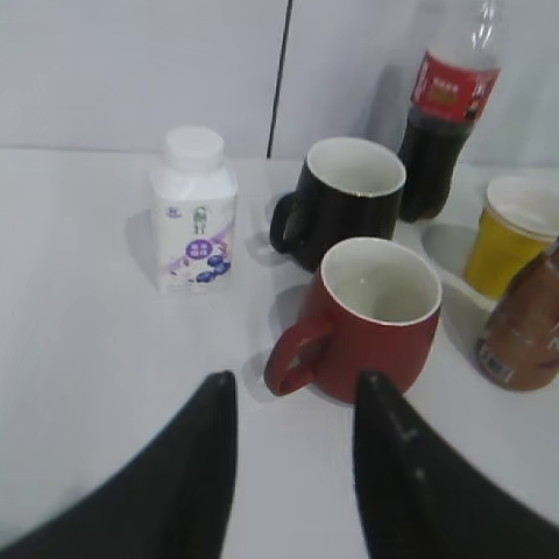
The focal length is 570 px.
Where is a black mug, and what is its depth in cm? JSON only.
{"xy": [346, 197], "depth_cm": 42.2}
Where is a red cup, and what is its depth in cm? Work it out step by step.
Position in the image: (372, 305)
Opposite edges: (328, 393), (408, 249)
Apparent size = √((408 - 328)² + (393 - 249)²) = 165 px
Real size ≈ 10.9 cm
Distance = focal length × real size / apparent size = 570 × 10.9 / 165 = 37.7 cm
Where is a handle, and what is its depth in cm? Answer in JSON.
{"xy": [284, 379], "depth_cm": 36.7}
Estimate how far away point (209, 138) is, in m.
0.39
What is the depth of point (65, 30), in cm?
48.8
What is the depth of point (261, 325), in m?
0.42
